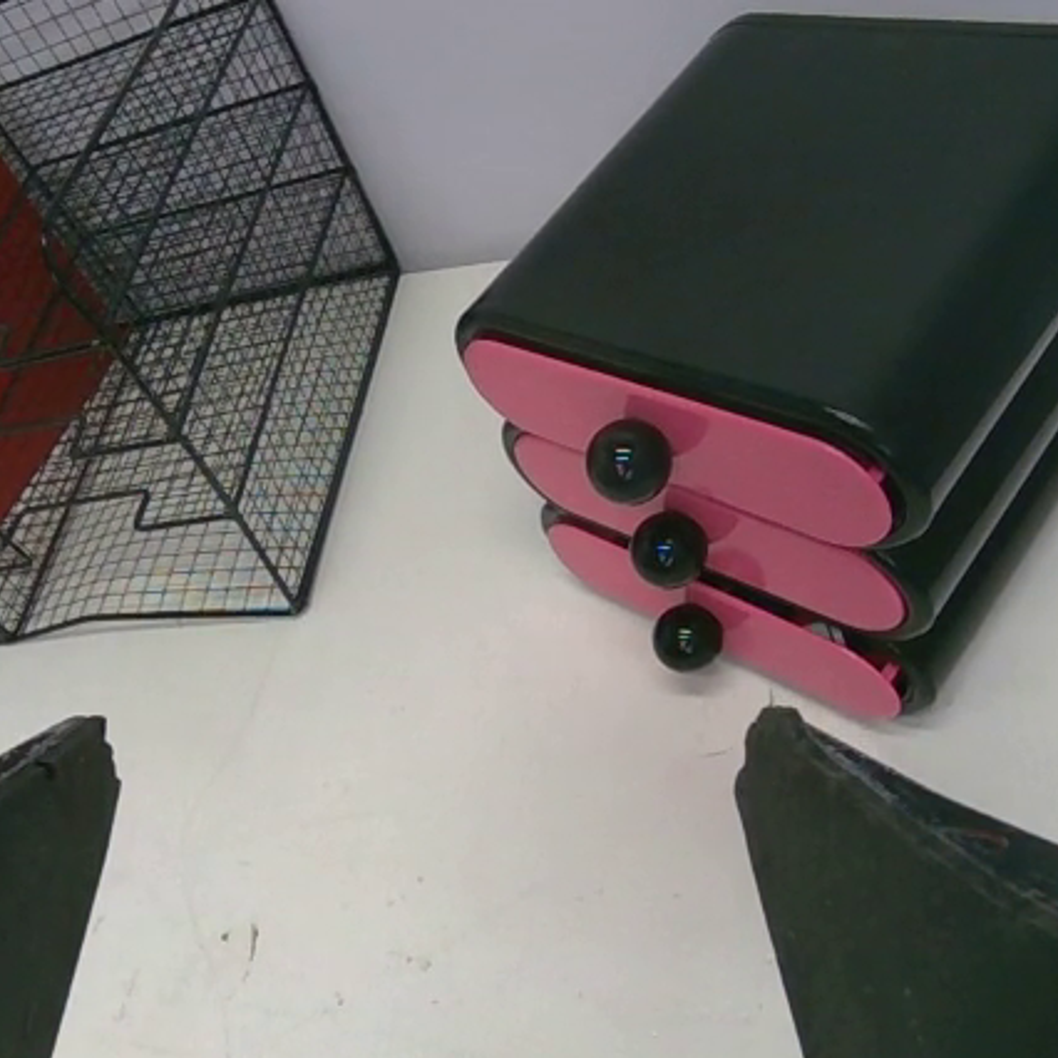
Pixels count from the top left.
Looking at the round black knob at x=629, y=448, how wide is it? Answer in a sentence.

The breadth of the round black knob at x=629, y=448 is about 1.1in.

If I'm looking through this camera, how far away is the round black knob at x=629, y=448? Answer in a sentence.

The distance between the lens and the round black knob at x=629, y=448 is 14.4in.

